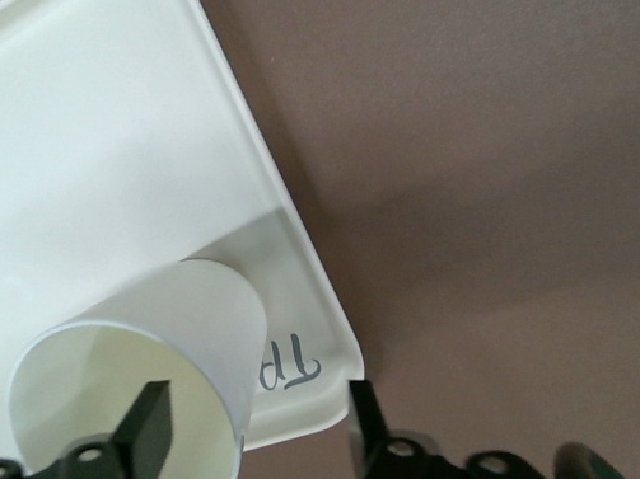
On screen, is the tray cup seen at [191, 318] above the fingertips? Yes.
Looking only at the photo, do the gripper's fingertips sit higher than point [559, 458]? Yes.
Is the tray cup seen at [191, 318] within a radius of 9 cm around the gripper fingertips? Yes.
